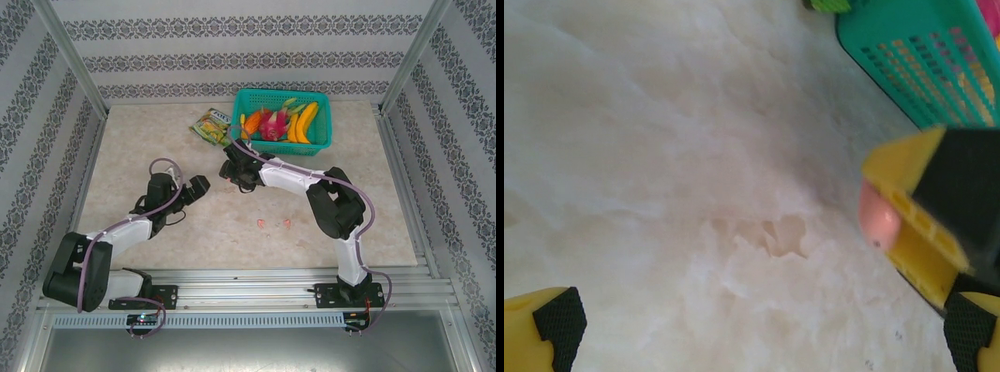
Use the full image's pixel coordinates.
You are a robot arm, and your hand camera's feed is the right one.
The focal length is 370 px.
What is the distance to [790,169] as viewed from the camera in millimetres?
238

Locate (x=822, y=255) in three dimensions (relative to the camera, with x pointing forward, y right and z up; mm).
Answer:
(250, 48, -47)

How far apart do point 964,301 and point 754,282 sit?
0.437 ft

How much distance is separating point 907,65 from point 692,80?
192 millimetres

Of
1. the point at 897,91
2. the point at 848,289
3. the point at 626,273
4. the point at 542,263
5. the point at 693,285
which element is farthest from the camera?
the point at 897,91

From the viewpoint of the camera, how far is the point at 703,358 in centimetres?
17.6

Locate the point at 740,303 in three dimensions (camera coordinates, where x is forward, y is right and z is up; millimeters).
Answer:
(195, -6, -61)

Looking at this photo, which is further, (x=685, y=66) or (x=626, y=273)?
(x=685, y=66)

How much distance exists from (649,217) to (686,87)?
6.9 cm

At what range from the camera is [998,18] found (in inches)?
12.21

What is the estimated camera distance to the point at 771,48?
9.44 inches

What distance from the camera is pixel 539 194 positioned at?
5.36 inches

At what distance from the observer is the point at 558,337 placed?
0.088 meters

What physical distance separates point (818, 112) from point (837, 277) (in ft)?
0.392

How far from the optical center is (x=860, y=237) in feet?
0.940

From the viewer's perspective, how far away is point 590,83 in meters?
0.154

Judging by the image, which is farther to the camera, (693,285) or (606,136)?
(693,285)

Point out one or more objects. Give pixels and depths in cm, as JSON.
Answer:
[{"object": "case", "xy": [877, 213], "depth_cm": 17.2}]
